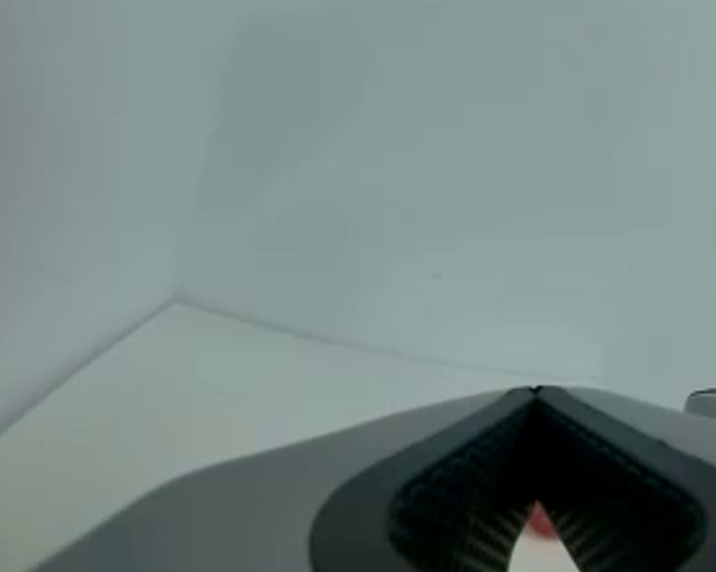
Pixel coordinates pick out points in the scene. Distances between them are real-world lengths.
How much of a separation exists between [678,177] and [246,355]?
0.847m

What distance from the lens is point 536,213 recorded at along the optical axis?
625 mm

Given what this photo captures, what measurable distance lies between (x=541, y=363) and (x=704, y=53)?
0.787 m

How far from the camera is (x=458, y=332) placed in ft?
2.234

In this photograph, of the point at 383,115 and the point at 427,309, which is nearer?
the point at 383,115

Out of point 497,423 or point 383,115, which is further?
point 383,115

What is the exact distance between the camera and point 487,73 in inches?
22.57

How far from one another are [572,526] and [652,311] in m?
0.787

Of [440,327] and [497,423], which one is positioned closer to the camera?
[497,423]

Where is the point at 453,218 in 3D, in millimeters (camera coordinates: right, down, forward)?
(152, -110, 636)

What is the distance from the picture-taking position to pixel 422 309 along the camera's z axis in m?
0.673

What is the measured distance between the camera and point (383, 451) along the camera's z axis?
0.282 feet

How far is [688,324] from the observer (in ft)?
2.185

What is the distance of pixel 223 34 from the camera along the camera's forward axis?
581 mm

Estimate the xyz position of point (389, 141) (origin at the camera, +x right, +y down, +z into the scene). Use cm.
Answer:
(3.9, -22.8, 61.3)

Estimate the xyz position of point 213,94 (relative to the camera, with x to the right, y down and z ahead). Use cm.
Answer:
(-24.3, -27.9, 60.7)

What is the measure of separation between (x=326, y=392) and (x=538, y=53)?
63.8 cm

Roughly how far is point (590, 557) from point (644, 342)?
2.623ft

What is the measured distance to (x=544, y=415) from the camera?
9.6 cm

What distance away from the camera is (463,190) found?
624 mm

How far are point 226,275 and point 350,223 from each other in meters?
0.215
